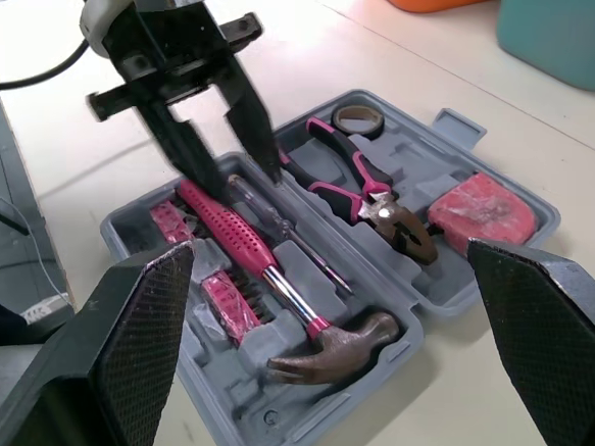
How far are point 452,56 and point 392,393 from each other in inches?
13.61

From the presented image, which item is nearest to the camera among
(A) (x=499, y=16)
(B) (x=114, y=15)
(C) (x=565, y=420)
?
(C) (x=565, y=420)

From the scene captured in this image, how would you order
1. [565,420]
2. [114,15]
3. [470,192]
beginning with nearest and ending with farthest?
1. [565,420]
2. [114,15]
3. [470,192]

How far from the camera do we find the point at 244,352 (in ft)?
0.70

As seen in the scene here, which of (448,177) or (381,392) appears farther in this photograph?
(448,177)

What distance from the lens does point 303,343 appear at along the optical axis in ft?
0.71

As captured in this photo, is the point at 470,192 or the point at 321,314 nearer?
the point at 321,314

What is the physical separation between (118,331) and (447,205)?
0.781ft

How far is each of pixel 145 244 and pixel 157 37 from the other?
0.14 m

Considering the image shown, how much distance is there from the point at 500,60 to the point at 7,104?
1.656 ft

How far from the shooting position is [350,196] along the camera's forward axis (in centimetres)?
27.4

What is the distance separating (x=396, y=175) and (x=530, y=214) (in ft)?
0.29

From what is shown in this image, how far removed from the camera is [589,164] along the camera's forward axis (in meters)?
0.30

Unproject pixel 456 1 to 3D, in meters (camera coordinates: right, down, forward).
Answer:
(0.188, -0.262, 0.468)

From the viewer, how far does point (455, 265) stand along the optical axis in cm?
24.1

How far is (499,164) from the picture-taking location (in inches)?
11.91

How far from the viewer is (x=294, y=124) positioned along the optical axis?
32.6 cm

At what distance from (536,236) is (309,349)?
0.15m

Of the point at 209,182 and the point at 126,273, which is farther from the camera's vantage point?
the point at 209,182

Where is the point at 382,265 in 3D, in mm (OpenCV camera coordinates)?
(50, 26, 239)

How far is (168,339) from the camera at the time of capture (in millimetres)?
83

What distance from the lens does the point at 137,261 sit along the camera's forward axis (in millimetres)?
81

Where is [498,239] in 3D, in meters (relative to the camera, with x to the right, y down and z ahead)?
(0.120, 0.010, 0.239)
